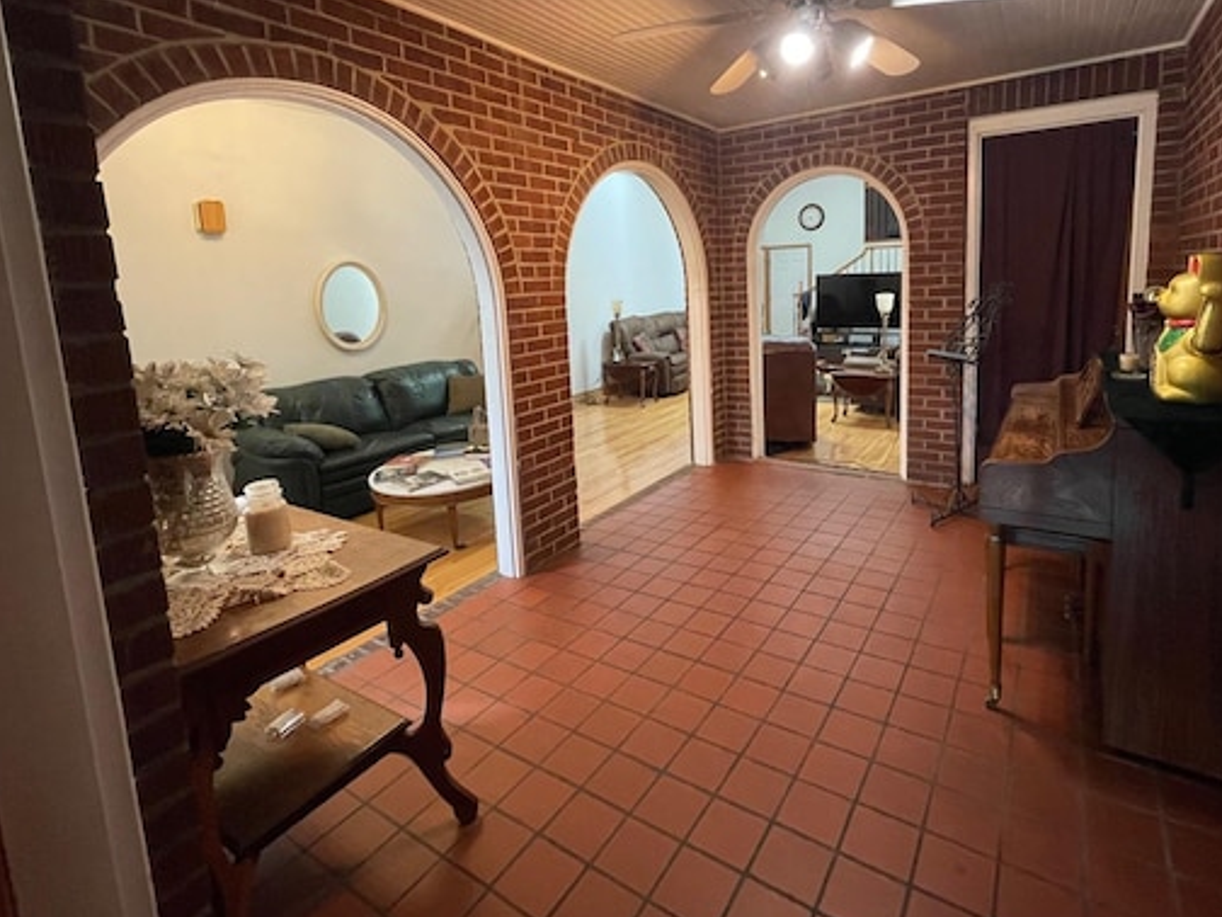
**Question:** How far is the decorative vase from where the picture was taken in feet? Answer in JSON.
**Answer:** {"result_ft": 5}

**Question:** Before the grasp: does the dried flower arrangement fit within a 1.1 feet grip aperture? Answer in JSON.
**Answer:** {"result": true}

